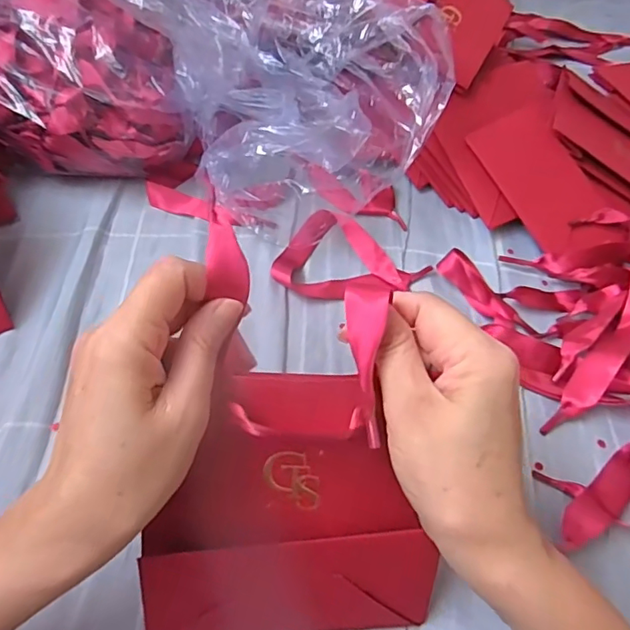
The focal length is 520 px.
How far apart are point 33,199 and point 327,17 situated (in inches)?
11.66

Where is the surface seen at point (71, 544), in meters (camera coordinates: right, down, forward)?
(-0.088, 0.081, 0.183)

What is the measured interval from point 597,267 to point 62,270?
41.4 cm

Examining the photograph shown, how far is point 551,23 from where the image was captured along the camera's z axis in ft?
2.11

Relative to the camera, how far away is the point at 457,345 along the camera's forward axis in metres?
0.23

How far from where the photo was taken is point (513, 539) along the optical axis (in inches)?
8.03

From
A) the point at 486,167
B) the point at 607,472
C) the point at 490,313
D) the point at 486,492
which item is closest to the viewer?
the point at 486,492

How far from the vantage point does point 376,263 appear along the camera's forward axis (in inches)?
16.30

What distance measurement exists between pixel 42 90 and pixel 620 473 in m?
0.49

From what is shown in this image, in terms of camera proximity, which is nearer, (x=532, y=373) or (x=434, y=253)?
(x=532, y=373)

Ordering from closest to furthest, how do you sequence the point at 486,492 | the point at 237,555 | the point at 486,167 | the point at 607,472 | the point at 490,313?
the point at 486,492
the point at 237,555
the point at 607,472
the point at 490,313
the point at 486,167

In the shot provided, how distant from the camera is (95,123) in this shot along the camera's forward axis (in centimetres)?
38.7

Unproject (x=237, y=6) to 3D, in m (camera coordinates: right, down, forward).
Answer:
(-0.064, -0.249, 0.399)

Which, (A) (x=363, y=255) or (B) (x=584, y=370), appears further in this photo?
(A) (x=363, y=255)

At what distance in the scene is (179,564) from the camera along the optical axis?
23.2 cm

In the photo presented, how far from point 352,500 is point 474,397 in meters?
0.08

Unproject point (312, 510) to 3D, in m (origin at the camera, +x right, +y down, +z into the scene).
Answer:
(-0.003, 0.090, 0.247)

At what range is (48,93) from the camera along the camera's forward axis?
0.39 m

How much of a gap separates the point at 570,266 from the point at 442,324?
0.777 feet

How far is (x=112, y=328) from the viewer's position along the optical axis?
193mm

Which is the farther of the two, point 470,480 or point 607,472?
point 607,472

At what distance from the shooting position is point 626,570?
30.6 centimetres

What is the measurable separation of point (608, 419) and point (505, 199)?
0.19 metres
